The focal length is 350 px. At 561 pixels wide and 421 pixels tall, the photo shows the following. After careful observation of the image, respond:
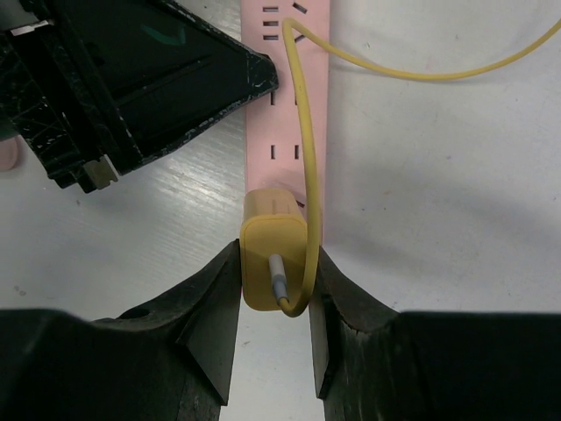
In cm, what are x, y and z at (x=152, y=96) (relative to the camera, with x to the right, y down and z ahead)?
(-5.2, -4.3, 13.2)

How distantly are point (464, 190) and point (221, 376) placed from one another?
180mm

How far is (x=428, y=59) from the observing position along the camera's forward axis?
19.5 cm

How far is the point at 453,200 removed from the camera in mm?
216

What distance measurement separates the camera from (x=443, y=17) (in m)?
0.189

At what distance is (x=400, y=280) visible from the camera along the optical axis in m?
0.231

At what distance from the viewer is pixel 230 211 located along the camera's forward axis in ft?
0.732

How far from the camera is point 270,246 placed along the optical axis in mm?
136

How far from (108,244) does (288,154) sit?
142 mm

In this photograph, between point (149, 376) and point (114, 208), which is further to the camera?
point (114, 208)

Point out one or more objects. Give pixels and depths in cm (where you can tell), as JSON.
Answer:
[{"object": "cable", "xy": [302, 132]}, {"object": "plug", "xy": [273, 238], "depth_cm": 13.5}]

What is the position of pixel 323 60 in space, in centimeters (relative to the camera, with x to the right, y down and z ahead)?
(1.8, -7.3, 17.0)

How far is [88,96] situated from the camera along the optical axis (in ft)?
0.362

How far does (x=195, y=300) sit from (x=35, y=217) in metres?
0.205

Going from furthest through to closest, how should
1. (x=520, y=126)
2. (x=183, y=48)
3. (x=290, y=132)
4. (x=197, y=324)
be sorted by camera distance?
(x=520, y=126) > (x=290, y=132) > (x=183, y=48) > (x=197, y=324)

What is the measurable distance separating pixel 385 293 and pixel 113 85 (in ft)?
0.652

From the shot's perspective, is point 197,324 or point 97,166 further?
point 97,166

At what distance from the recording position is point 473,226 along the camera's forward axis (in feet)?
0.722
